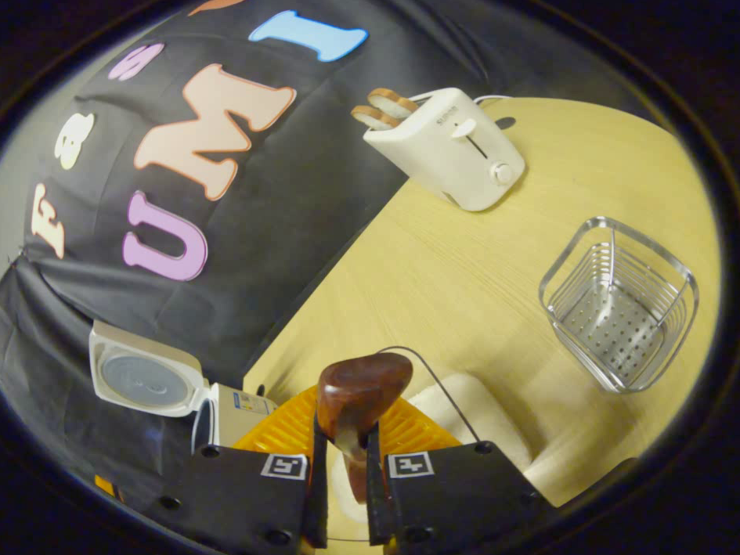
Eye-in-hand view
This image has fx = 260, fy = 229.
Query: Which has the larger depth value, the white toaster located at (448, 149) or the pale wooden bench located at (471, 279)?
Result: the pale wooden bench
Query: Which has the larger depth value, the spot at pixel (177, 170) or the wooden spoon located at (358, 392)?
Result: the spot at pixel (177, 170)
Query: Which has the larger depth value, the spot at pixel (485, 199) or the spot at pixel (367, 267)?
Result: the spot at pixel (367, 267)
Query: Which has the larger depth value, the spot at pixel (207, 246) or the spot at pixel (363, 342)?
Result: the spot at pixel (207, 246)
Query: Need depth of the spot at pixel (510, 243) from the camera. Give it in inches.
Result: 10 in
